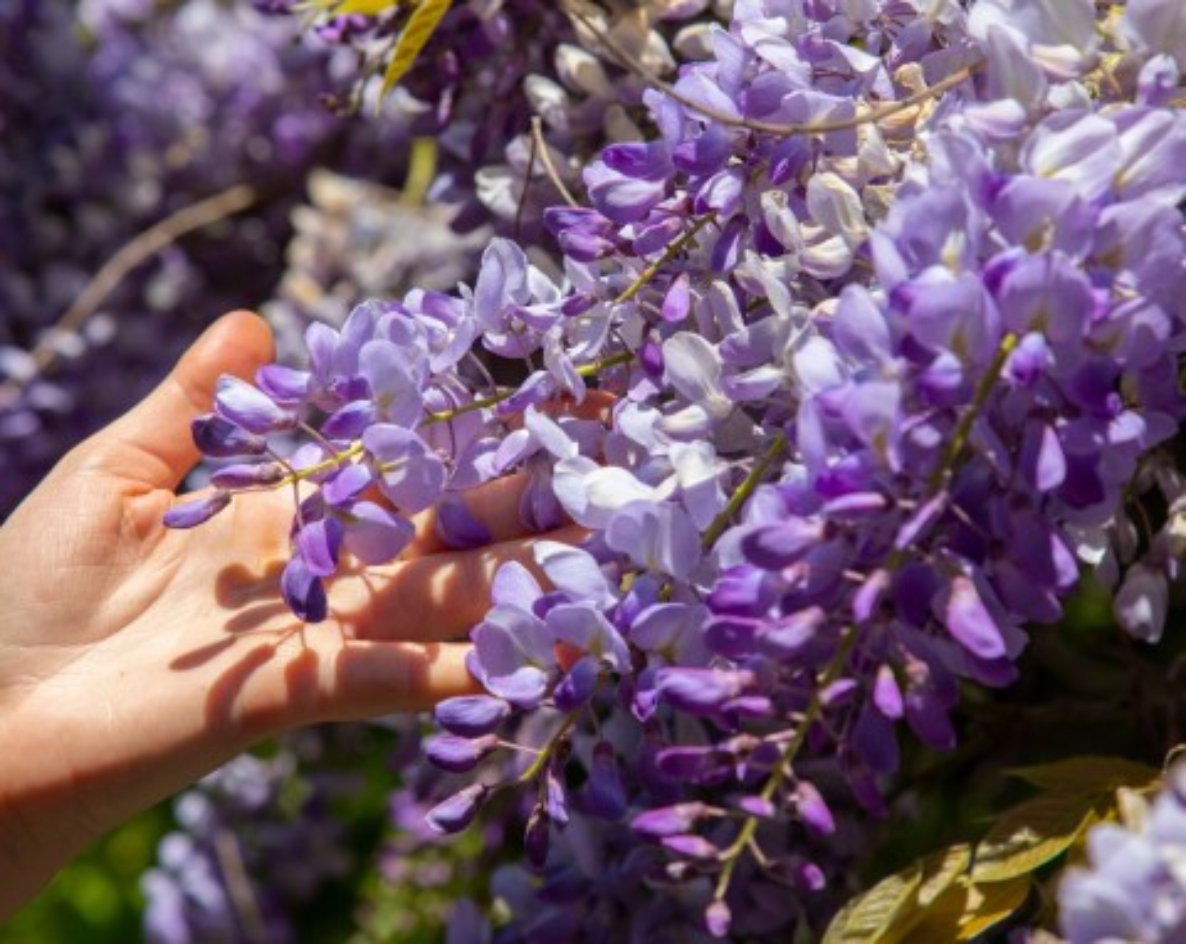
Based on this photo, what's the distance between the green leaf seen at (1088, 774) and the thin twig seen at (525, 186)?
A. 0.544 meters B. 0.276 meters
B. 0.276 meters
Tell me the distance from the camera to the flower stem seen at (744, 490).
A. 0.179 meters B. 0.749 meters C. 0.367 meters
B. 0.749 meters
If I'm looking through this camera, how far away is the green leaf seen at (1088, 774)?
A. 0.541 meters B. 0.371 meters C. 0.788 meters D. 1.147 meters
C. 0.788 meters
